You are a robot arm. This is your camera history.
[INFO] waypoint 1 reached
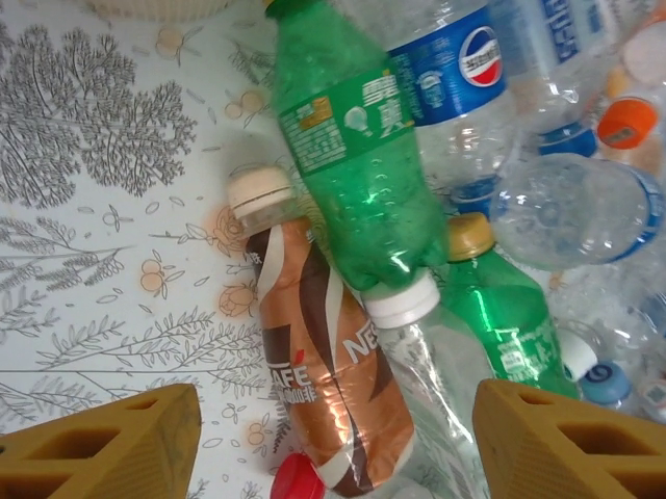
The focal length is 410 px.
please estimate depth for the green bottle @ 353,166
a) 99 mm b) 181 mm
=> b
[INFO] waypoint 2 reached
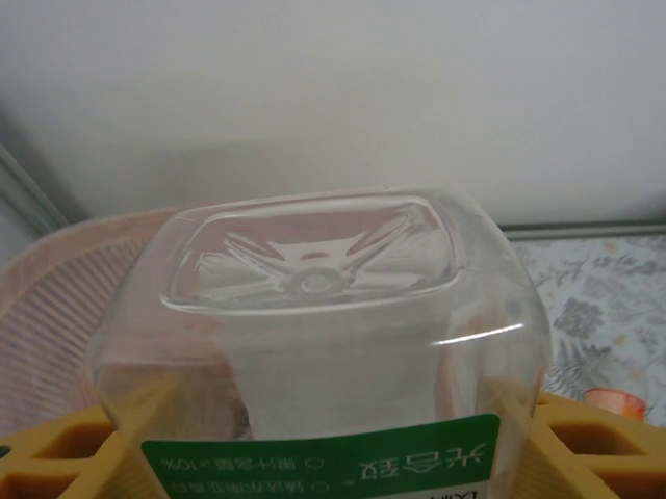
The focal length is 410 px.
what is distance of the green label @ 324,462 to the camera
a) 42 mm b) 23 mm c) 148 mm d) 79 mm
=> a
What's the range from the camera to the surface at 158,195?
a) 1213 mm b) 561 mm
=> b
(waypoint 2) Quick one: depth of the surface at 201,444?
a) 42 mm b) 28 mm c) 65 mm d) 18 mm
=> a
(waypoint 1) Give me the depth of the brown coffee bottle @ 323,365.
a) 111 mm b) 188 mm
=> b
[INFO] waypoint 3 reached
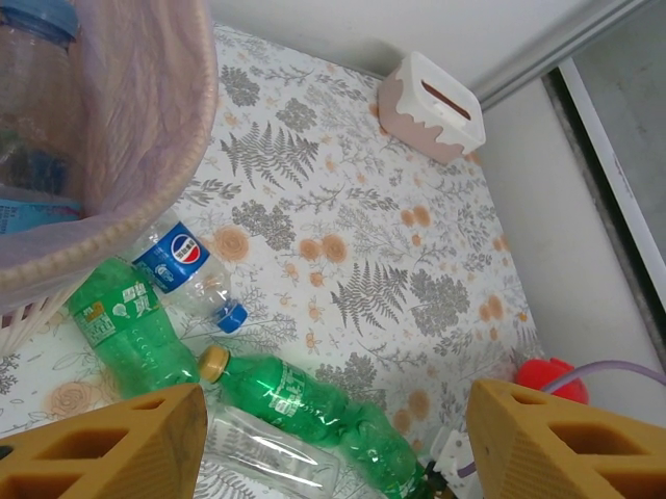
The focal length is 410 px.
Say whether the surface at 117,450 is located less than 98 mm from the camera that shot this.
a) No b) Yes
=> b
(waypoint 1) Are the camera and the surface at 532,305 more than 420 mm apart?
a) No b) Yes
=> a
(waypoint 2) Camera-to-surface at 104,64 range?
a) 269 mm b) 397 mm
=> b
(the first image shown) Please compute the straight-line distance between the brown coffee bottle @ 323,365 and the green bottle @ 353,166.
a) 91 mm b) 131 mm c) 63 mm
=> a
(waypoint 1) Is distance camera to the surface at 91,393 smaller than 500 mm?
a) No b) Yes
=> b
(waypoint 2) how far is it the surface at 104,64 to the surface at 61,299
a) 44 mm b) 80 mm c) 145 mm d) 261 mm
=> d
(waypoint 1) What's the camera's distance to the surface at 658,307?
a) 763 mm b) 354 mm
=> b
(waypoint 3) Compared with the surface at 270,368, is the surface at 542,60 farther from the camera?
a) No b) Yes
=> b
